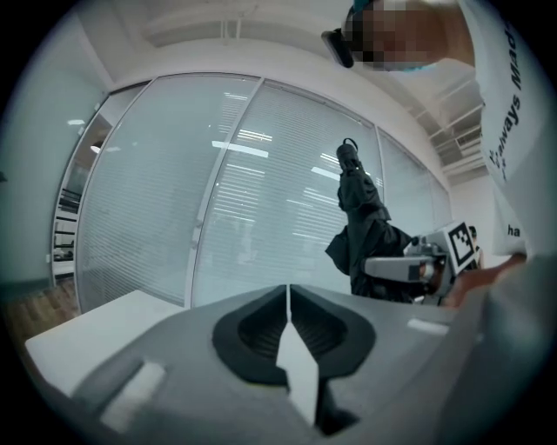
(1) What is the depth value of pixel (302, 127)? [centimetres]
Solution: Approximately 76.6 centimetres.
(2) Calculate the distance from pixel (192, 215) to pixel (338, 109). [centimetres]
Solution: Approximately 136.2 centimetres.
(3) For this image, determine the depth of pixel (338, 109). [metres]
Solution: Approximately 0.878 metres.
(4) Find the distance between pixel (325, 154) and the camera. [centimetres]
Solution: Approximately 77.5 centimetres.
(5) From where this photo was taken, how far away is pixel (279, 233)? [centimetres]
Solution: Approximately 65.5 centimetres.
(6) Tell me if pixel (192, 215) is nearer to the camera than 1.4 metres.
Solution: Yes.
